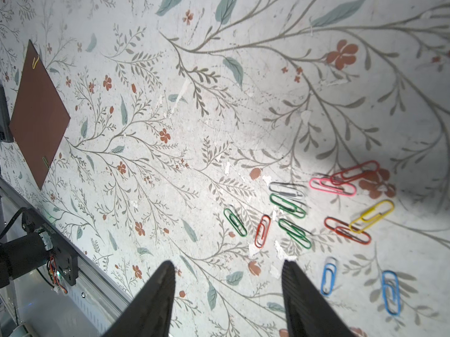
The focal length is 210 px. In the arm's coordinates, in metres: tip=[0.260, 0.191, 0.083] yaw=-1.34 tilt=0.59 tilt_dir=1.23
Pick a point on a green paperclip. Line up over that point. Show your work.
Green paperclip: pixel (294, 210)
Spot straight below the gripper: (280, 212)
Error right in the picture ≈ 0.011 m
Error up in the picture ≈ 0.004 m
Picture right, in the arm's axes = (cos(yaw), sin(yaw)) = (cos(-1.34), sin(-1.34)) = (0.229, -0.973)
Picture up, in the arm's axes = (-sin(yaw), cos(yaw)) = (0.973, 0.229)
Move = error right × picture right + error up × picture up = 0.011 × (0.229, -0.973) + 0.004 × (0.973, 0.229) = (0.006, -0.010) m
Target = tip + move = (0.260, 0.191) + (0.006, -0.010) = (0.266, 0.181) m
Length of the move = √(0.006² + (-0.010)²) = 0.012 m
Lined up already (within 0.02 m)? 0.012 < 0.02, so yes
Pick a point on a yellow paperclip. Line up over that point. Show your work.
Yellow paperclip: pixel (380, 215)
Spot straight below the gripper: (280, 212)
Error right in the picture ≈ 0.062 m
Error up in the picture ≈ 0.012 m
Picture right, in the arm's axes = (cos(yaw), sin(yaw)) = (cos(-1.34), sin(-1.34)) = (0.229, -0.973)
Picture up, in the arm's axes = (-sin(yaw), cos(yaw)) = (0.973, 0.229)
Move = error right × picture right + error up × picture up = 0.062 × (0.229, -0.973) + 0.012 × (0.973, 0.229) = (0.026, -0.058) m
Target = tip + move = (0.260, 0.191) + (0.026, -0.058) = (0.286, 0.133) m
Length of the move = √(0.026² + (-0.058)²) = 0.064 m
Lined up already (within 0.02 m)? 0.064 ≥ 0.02, so no
